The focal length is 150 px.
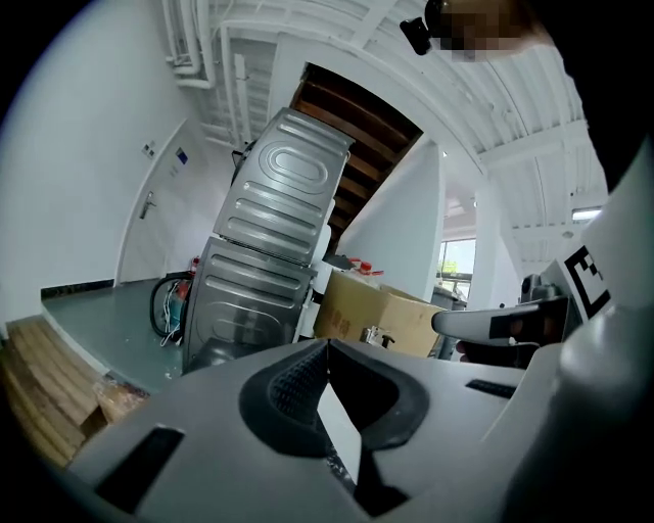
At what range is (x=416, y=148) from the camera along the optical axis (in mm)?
1375

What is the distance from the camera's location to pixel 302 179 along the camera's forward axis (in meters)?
0.700

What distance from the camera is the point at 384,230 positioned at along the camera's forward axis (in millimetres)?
1615

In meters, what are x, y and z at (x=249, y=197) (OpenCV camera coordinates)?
(-0.345, -0.293, 0.617)

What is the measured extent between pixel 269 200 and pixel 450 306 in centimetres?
175.6

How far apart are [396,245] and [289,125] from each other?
1252 mm

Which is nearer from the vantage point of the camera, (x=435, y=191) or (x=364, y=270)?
(x=364, y=270)

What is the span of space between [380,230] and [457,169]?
1159mm

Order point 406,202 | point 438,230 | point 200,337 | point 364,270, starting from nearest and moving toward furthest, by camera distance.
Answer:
point 200,337
point 364,270
point 438,230
point 406,202

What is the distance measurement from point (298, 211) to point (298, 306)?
17.72 inches

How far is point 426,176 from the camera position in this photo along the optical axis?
1.194 metres

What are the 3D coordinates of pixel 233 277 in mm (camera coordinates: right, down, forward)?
(-403, 62, 605)

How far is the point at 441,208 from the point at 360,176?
0.996 meters

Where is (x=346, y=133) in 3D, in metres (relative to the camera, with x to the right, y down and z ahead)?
(0.194, -1.274, 1.245)

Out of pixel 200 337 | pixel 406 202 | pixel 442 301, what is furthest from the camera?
pixel 406 202

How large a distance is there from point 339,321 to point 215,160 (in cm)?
315.0

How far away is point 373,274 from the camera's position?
77.7 centimetres

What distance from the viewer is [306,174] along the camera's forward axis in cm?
70.4

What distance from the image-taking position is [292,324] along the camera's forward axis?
0.699 m

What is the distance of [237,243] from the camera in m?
0.616

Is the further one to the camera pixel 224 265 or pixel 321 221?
pixel 321 221

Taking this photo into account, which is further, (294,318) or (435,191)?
(435,191)

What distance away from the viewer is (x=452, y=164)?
1.241 metres
